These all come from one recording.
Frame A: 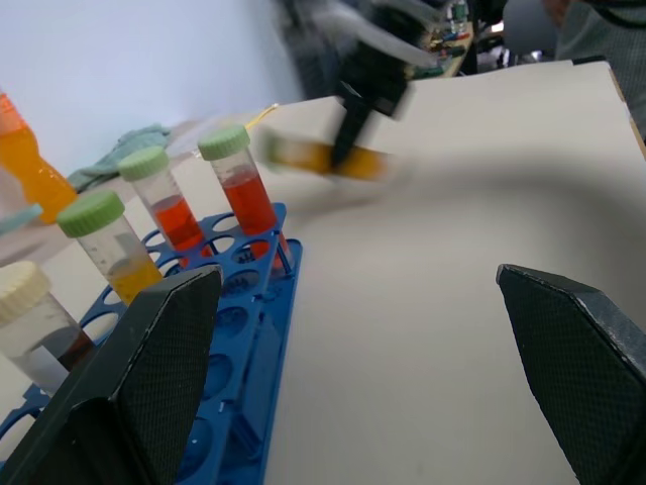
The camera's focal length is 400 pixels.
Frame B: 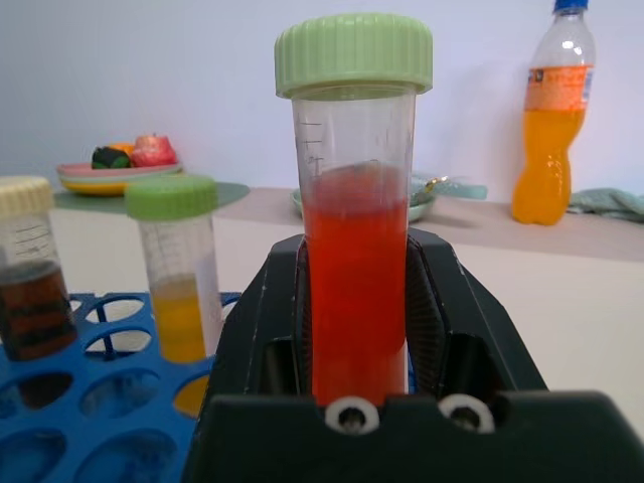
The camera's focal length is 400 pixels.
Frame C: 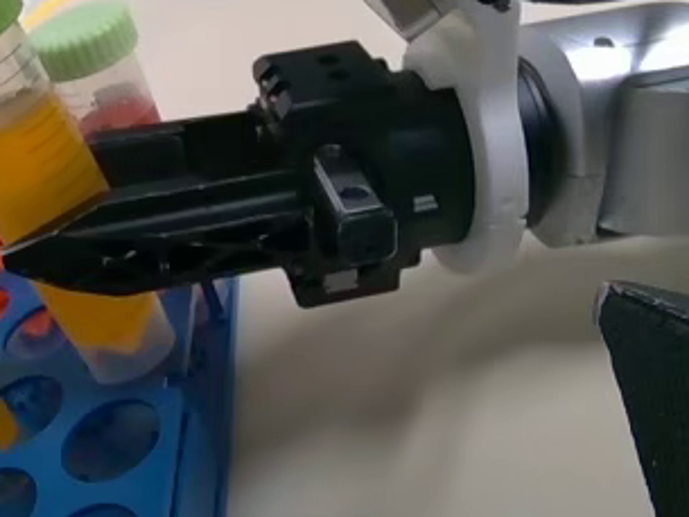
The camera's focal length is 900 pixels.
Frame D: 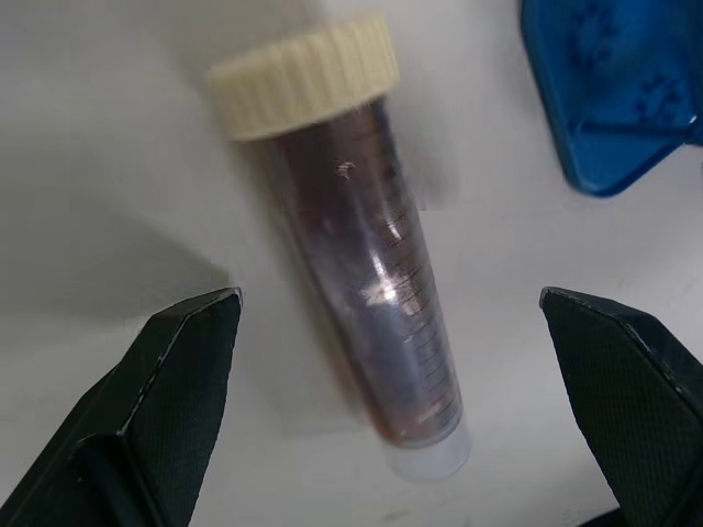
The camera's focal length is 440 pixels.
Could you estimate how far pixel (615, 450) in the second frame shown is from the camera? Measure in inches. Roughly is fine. 2 inches
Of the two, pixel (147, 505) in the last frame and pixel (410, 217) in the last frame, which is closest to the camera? pixel (147, 505) in the last frame
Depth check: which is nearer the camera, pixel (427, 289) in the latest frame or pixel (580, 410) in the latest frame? pixel (580, 410) in the latest frame
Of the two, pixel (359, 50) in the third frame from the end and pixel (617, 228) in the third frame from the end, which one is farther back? pixel (617, 228) in the third frame from the end
